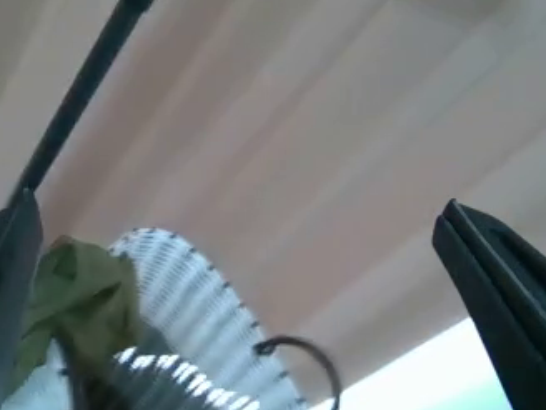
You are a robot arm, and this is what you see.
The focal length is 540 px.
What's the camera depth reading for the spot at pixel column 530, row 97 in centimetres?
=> 85.6 cm
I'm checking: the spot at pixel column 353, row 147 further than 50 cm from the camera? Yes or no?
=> Yes
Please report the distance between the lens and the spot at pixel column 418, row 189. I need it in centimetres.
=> 98.3 cm
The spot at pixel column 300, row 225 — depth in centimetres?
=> 102.2 cm
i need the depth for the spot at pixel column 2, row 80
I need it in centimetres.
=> 71.7 cm
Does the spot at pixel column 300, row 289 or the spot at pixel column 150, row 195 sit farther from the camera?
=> The spot at pixel column 300, row 289
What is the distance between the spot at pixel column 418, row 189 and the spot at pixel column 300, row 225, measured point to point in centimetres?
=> 21.5 cm
